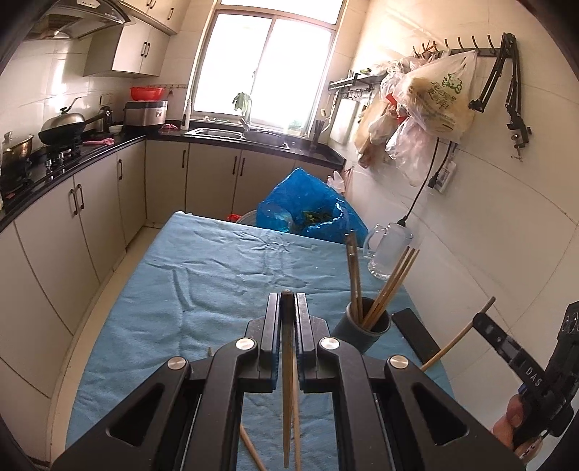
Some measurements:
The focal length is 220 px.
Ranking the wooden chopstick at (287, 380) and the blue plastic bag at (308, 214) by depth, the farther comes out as the blue plastic bag.
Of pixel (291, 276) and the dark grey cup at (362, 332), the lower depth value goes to the dark grey cup at (362, 332).
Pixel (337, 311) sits 46.0cm from the camera.
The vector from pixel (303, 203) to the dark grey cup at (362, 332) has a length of 67.9cm.
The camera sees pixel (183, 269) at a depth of 43.9cm.
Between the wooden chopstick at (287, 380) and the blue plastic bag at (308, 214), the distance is 86.8cm.
